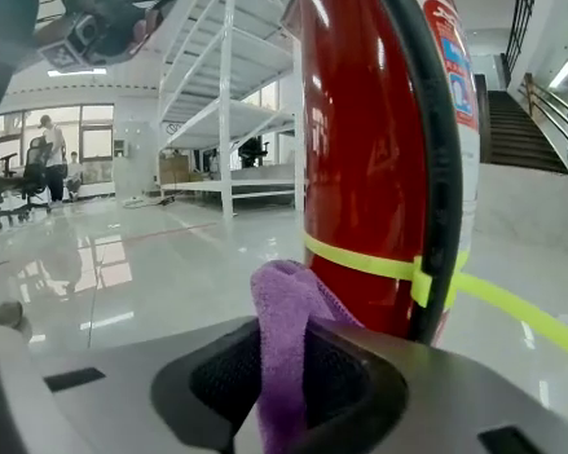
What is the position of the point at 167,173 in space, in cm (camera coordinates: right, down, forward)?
(-144.0, -64.7, 215.3)

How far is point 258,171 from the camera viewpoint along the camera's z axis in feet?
5.399

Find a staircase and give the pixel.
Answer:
[524,139]

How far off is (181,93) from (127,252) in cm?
163.7

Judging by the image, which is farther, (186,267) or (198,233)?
(198,233)

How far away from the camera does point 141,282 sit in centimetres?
34.1

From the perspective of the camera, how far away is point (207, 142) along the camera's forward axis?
1952mm

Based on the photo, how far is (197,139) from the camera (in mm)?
1668

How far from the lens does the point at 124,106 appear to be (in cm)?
363.9

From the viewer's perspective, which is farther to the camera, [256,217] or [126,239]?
[256,217]

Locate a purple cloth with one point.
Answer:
(289, 345)

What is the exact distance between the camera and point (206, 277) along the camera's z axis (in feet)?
1.239

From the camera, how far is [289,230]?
0.720 meters

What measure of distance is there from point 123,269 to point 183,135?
1.416 m

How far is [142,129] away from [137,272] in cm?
550.6

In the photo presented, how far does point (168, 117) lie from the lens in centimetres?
193.1

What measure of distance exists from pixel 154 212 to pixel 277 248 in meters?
1.111

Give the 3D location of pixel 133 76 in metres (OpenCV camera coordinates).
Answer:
(-3.649, -3.586, 3.265)

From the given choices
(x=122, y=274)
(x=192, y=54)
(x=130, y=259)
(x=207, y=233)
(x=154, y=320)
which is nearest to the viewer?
(x=154, y=320)
